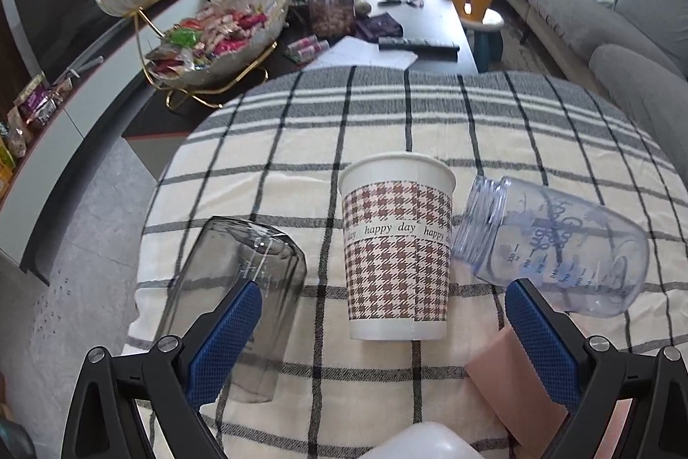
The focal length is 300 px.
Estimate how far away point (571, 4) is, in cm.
85.2
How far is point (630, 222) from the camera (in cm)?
13.8
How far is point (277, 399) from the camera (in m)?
0.142
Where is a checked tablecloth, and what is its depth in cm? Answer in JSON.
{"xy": [387, 109], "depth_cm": 28.3}
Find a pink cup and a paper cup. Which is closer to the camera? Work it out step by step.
Pink cup: pixel (514, 392), depth ≈ 10.7 cm
Paper cup: pixel (397, 246), depth ≈ 14.1 cm
Comparison: 10.7 < 14.1
Closer: pink cup
